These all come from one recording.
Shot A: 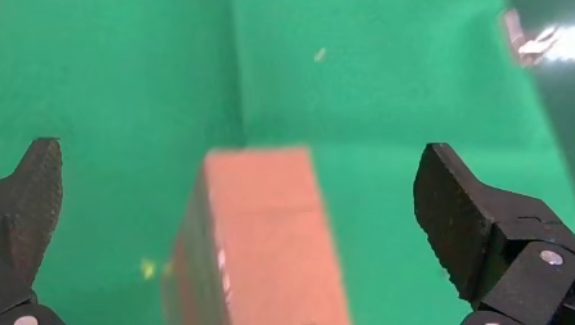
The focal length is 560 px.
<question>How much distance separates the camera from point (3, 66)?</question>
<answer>53.3 cm</answer>
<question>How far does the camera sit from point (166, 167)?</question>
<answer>51.7 cm</answer>
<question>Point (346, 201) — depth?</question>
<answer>53.9 cm</answer>
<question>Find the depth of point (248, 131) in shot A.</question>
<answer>54.7 cm</answer>
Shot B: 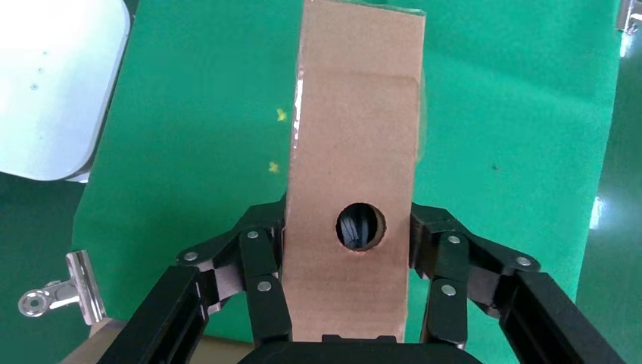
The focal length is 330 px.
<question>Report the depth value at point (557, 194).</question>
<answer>40.9 cm</answer>
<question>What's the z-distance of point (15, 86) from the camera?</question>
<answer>37.6 cm</answer>
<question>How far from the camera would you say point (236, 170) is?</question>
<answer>37.8 cm</answer>
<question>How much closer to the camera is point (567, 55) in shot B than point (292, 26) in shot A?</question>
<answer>19.9 cm</answer>
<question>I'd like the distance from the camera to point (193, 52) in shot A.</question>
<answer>57.8 cm</answer>
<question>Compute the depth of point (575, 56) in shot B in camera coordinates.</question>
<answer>41.7 cm</answer>
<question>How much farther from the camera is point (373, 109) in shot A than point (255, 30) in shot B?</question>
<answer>20.1 cm</answer>
